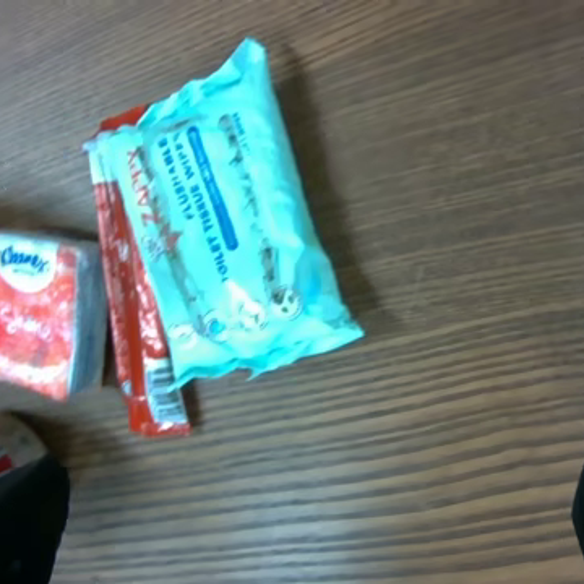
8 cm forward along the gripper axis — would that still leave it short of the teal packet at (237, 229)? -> Yes.
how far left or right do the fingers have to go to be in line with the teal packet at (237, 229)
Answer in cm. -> Probably 3.3 cm to the left.
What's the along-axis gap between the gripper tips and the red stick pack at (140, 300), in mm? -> The red stick pack at (140, 300) is 140 mm ahead.
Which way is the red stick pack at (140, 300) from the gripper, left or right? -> Confirmed: left.
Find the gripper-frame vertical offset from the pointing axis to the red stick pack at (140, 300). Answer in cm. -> The up/down offset of the red stick pack at (140, 300) from the tool axis, in gripper coordinates, is 3.1 cm down.
